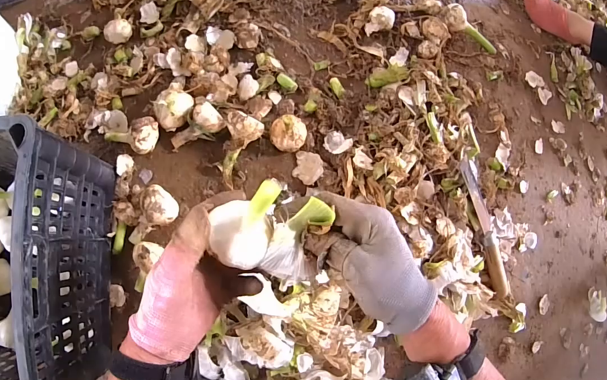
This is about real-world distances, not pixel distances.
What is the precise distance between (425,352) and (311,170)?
11.55 inches

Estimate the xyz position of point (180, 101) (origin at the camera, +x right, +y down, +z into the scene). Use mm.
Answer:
(-164, -122, 434)

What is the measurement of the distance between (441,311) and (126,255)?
40.1cm

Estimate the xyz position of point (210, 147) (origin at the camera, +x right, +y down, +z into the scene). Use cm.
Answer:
(-13.0, -6.1, 46.9)

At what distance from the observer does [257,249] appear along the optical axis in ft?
0.869

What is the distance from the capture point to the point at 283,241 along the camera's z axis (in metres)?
0.267

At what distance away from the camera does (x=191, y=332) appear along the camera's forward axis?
253mm

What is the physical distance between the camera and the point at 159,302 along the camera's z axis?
0.221m

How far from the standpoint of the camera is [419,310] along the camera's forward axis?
24.1cm

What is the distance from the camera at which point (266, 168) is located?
0.480 m

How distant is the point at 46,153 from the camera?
25.7cm

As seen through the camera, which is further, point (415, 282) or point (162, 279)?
point (415, 282)

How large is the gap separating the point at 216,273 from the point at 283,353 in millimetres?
166

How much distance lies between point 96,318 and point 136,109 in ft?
1.002

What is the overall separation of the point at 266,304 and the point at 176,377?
14.4 centimetres

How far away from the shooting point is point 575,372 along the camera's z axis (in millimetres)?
555

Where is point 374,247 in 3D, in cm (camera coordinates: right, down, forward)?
(5.4, 4.2, 25.2)

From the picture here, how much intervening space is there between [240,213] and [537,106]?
2.268 ft

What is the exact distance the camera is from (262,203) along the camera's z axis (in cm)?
23.4
